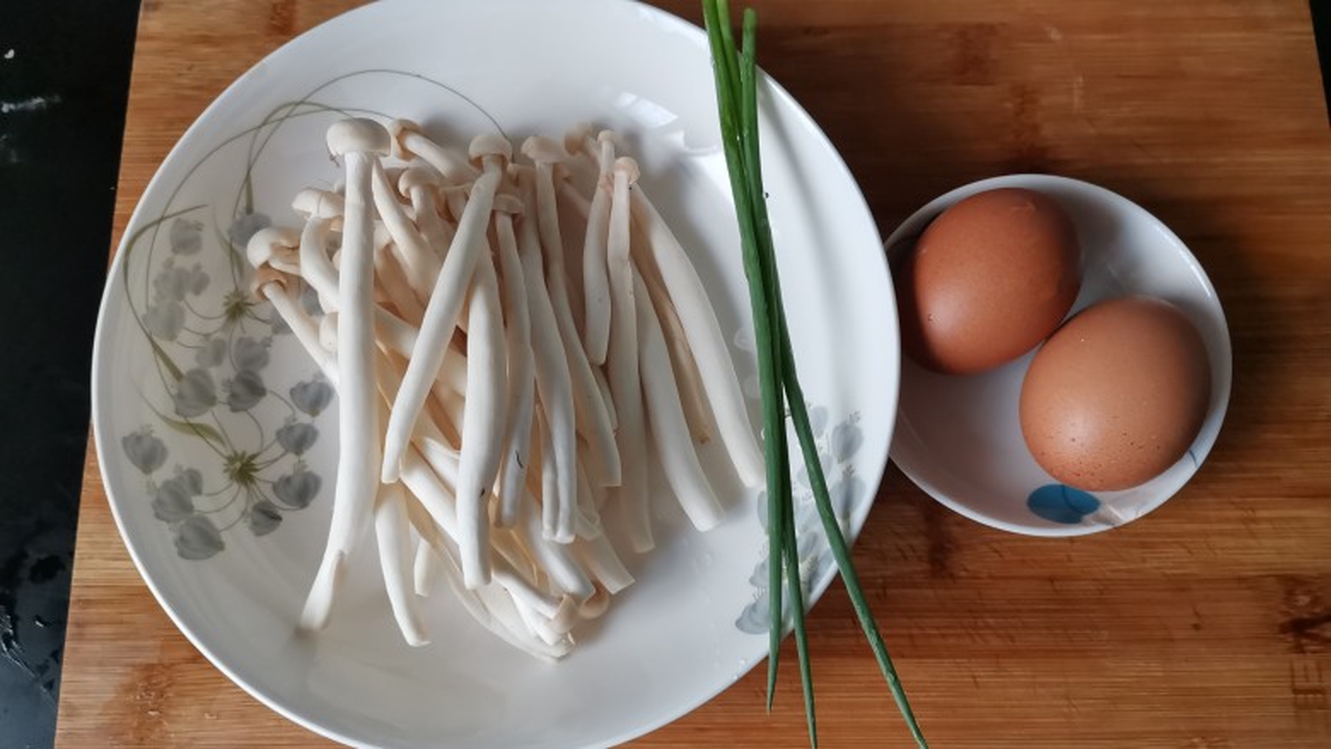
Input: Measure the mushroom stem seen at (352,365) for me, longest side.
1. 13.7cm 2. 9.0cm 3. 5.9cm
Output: 1.
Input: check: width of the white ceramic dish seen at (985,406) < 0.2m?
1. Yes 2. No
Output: 1.
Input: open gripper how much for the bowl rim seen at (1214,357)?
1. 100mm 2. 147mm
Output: 1.
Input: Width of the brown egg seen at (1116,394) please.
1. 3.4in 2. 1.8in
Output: 2.
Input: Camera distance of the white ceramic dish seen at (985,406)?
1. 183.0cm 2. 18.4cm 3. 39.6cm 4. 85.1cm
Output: 3.
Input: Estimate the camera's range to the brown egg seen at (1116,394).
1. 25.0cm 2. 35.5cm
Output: 2.
